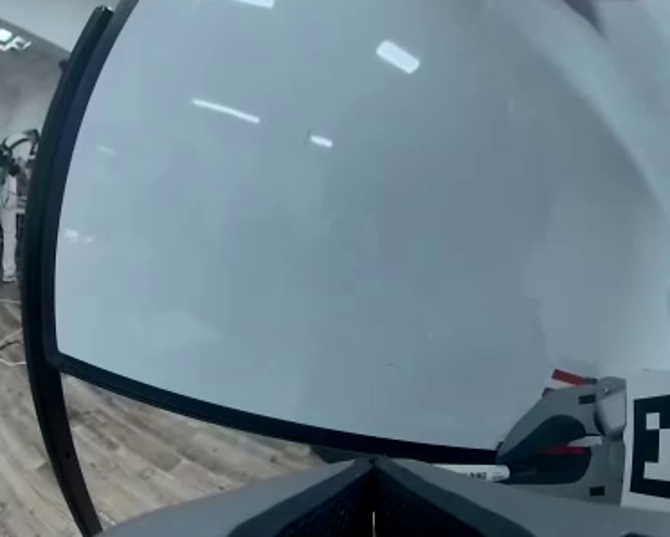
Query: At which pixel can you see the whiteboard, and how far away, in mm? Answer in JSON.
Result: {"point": [393, 188], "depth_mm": 203}
